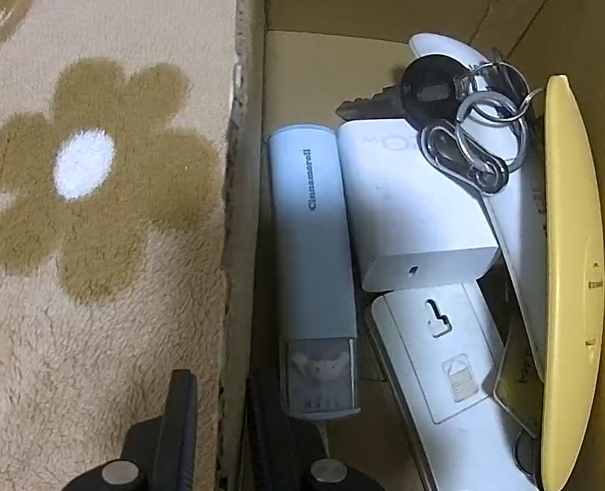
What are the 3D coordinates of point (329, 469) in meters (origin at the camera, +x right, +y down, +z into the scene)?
(0.006, 0.042, 0.079)

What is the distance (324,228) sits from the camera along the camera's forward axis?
0.534 ft

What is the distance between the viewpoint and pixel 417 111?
0.557 ft

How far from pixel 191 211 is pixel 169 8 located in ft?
0.410

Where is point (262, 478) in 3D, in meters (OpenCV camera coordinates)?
(-0.006, 0.044, 0.079)

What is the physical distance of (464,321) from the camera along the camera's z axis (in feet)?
0.558

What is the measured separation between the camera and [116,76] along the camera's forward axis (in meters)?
0.206

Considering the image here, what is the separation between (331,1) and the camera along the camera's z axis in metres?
0.196

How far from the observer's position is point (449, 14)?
0.199 m

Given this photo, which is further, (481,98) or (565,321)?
(481,98)

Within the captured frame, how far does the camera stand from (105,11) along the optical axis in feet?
0.726

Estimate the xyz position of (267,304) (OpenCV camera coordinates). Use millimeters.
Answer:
(-12, 21, 163)

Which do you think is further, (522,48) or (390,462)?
(522,48)

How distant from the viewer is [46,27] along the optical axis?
218mm

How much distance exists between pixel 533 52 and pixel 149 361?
0.757 feet

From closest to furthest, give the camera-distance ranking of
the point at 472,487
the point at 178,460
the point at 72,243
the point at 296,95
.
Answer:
the point at 178,460
the point at 472,487
the point at 72,243
the point at 296,95

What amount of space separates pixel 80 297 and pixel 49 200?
5.0cm

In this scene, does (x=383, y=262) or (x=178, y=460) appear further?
(x=383, y=262)

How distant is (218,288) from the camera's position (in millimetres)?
178

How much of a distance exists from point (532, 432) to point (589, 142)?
11.8 cm

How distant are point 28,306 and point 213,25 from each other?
16.6 cm

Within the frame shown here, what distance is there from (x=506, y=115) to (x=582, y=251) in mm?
56

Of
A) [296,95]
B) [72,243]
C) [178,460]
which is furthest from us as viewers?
[296,95]
